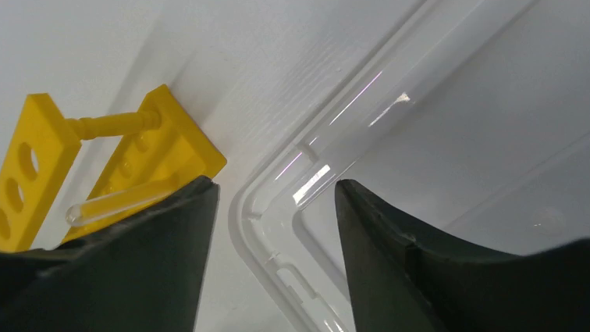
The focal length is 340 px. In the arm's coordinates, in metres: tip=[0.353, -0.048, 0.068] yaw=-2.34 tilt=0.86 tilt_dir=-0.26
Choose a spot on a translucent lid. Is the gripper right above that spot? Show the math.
Translucent lid: pixel (452, 113)
Where the gripper would land: (324, 161)
Gap right in the picture ≈ 0.066 m
Gap up in the picture ≈ 0.031 m
Picture right, in the arm's axes = (cos(yaw), sin(yaw)) = (cos(-2.34), sin(-2.34)) = (-0.696, -0.718)
Picture up, in the arm's axes = (-sin(yaw), cos(yaw)) = (0.718, -0.696)
Move = gap right × picture right + gap up × picture up = 0.066 × (-0.696, -0.718) + 0.031 × (0.718, -0.696) = (-0.024, -0.069) m
New position = tip + move = (0.353, -0.048) + (-0.024, -0.069) = (0.329, -0.117) m
Distance to move = √((-0.024)² + (-0.069)²) = 0.073 m
Lined up (within 0.02 m)? 0.073 ≥ 0.02, so no
